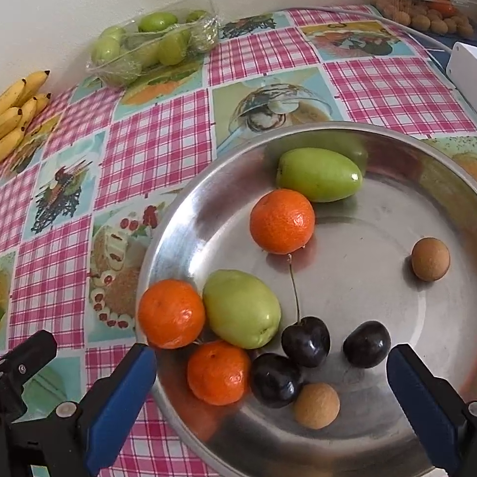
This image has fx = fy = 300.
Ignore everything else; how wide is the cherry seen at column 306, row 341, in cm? around 2.6 centimetres
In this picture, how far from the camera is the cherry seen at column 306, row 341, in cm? around 15.5 centimetres
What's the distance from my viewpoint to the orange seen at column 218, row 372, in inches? around 5.9 inches
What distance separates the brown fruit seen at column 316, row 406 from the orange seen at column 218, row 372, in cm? around 5.5 centimetres
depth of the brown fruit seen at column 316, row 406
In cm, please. around 14.3 centimetres
